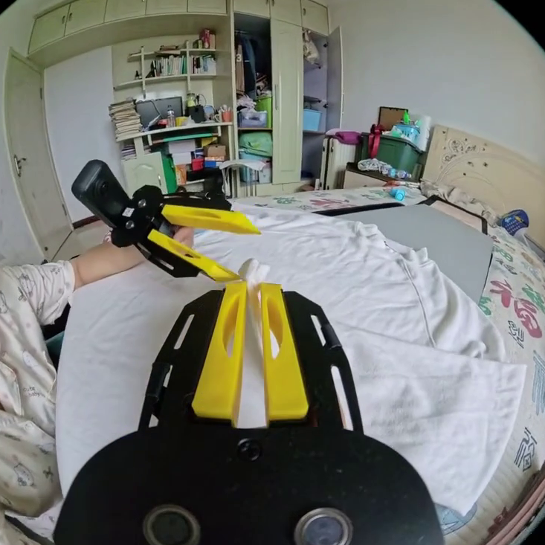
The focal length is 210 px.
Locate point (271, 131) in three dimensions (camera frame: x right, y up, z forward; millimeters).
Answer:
(17, 2018, 2669)

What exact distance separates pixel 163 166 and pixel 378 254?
2869mm

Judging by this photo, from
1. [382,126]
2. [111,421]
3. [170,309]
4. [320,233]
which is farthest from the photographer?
[382,126]

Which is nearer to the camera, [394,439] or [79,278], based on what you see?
[394,439]

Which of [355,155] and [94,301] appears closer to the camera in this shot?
[94,301]

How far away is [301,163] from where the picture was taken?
3101 mm

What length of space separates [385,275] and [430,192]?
1.70 meters

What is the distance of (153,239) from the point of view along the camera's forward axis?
227 millimetres

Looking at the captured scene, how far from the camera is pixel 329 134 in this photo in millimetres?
2411

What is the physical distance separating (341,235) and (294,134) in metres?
2.91

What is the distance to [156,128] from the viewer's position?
2022 mm

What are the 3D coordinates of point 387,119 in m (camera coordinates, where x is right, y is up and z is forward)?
(1.472, 1.920, 2.055)

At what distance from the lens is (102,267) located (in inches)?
15.07

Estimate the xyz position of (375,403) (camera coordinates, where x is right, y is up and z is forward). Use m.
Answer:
(0.128, -0.153, 0.209)

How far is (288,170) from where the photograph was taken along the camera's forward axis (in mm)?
3061

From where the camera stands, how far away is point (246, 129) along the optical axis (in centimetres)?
246.7

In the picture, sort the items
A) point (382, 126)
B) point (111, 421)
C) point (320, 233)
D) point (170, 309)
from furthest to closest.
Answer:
1. point (382, 126)
2. point (320, 233)
3. point (170, 309)
4. point (111, 421)

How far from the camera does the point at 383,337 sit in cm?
29.0

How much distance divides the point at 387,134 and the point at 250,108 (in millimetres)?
1781

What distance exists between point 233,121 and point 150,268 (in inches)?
107.47

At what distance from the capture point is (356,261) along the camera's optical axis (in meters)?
0.48

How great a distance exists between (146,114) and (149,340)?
3218 mm

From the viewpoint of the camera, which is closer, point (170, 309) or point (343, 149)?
point (170, 309)
